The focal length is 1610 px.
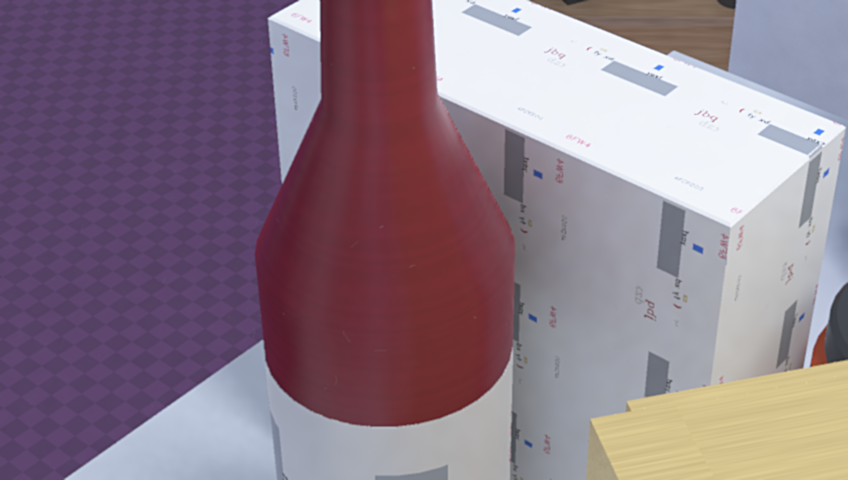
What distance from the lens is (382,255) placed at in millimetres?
435

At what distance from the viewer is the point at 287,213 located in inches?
17.65

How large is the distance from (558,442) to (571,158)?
115mm

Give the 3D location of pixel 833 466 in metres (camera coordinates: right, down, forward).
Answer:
(0.079, 0.044, 0.312)

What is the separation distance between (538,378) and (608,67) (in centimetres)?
10.4

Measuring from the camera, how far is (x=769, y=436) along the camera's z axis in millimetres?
319

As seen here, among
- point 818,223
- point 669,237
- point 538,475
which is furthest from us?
point 538,475

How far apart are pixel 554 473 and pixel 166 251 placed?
5.846ft

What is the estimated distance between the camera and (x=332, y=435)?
46.9 centimetres

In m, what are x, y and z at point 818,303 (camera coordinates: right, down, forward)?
(0.180, 0.029, 0.735)

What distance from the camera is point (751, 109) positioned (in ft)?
1.582

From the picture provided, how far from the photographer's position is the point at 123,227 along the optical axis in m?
2.326

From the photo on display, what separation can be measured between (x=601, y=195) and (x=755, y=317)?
6.1cm

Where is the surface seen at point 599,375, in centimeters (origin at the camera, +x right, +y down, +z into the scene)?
(5.5, 4.2, 50.6)

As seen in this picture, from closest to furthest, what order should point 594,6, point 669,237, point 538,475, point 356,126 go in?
point 356,126 < point 669,237 < point 538,475 < point 594,6

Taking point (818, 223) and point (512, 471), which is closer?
point (818, 223)

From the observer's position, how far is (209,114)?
8.389 feet

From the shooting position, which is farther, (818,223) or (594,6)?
(594,6)

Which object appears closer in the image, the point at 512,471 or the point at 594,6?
the point at 512,471

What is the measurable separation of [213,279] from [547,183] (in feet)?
5.847

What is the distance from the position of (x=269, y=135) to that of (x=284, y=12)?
78.23 inches

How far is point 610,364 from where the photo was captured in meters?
0.499

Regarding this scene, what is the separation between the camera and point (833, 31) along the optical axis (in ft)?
3.073
